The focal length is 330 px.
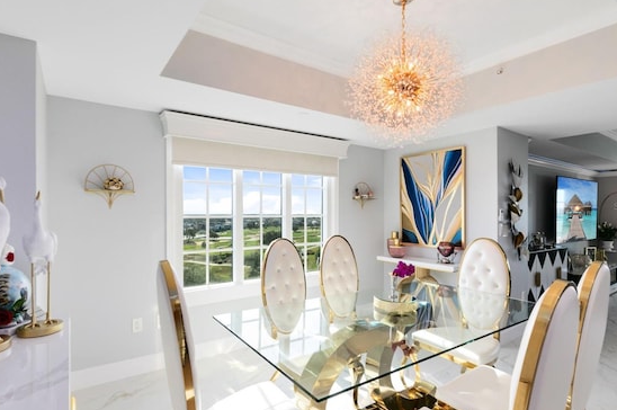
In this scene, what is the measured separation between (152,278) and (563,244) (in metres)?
6.81

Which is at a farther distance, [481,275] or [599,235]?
[599,235]

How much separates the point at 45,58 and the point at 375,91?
1.98 meters

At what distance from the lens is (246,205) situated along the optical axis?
3.52 m

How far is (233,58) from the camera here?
7.81 feet

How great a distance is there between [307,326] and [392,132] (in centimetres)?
141

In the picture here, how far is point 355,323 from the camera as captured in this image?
211 centimetres

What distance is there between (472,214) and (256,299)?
8.16 ft

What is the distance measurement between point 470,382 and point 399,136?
1599 millimetres

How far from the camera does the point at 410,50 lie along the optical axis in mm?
1999

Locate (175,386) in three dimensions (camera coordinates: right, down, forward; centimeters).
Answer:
(-52, 71, 125)

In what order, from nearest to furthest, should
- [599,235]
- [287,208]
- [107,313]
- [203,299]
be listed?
1. [107,313]
2. [203,299]
3. [287,208]
4. [599,235]

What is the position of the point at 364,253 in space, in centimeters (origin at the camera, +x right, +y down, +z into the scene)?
(73, 65, 439)

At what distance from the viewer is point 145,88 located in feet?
7.77

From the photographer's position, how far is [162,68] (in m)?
2.05

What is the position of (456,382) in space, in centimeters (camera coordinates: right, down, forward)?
(77, 93, 176)

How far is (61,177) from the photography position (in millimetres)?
2497

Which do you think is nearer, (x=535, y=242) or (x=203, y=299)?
(x=203, y=299)

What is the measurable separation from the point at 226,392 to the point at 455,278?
8.81ft

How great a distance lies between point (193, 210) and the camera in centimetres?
318

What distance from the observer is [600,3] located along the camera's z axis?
6.87 feet

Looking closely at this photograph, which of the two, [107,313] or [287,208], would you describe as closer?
[107,313]

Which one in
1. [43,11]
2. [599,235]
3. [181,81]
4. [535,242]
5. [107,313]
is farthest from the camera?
[599,235]
